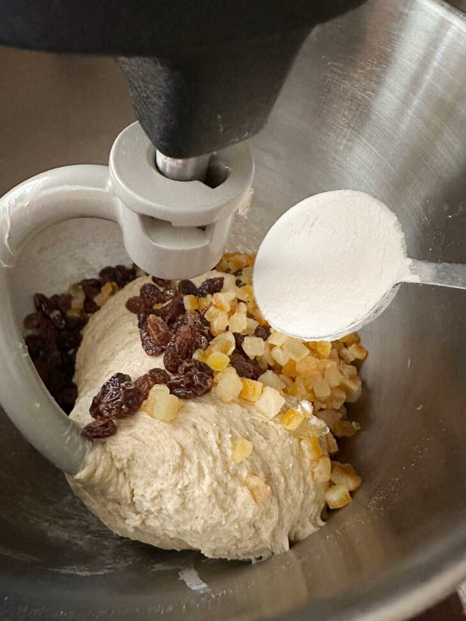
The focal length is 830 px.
distance from camera to the dark raisin located at (116, 398)? In centimetres, please.
=> Depth: 28 cm.
Find the distance between the pale dough located at (187, 461) and the dark raisin located at (116, 398). In centimetres, please.
=> Just about 3 cm.
Let me know the depth of the diced candied peel located at (161, 404). In centimetres, please.
=> It's about 28 cm away.
